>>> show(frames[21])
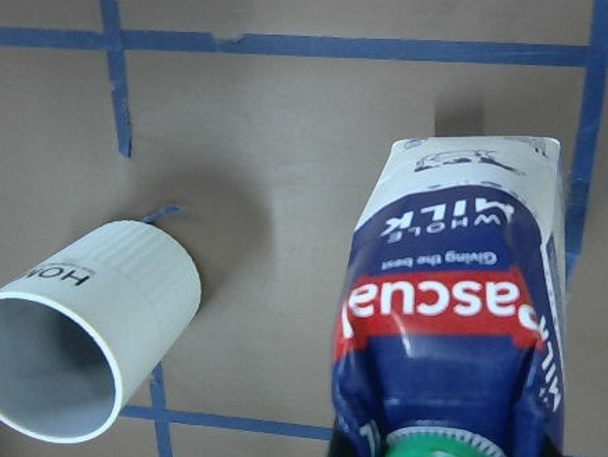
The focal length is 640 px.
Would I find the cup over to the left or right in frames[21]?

left

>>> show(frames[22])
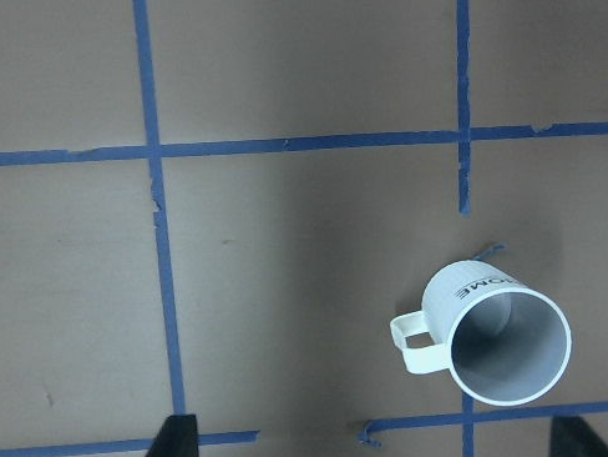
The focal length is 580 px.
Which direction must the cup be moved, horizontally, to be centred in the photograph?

left

